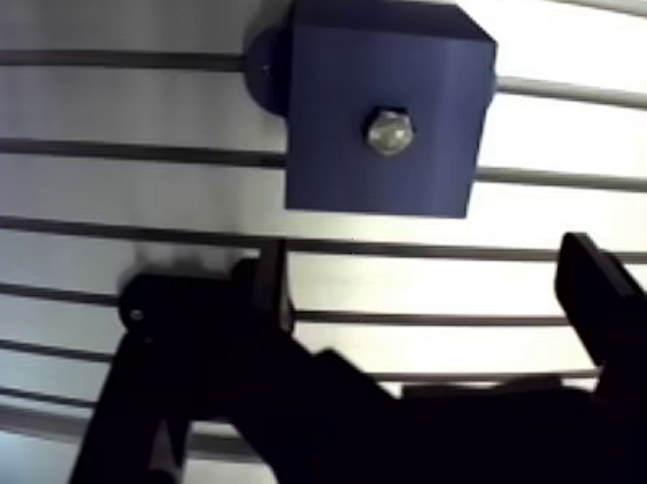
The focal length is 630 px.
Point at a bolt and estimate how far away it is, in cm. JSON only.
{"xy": [390, 131], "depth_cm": 22.7}
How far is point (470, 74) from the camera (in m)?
0.221
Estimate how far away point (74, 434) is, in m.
0.409
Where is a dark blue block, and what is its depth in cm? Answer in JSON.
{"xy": [387, 52], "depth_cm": 21.8}
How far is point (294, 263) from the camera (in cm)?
34.5
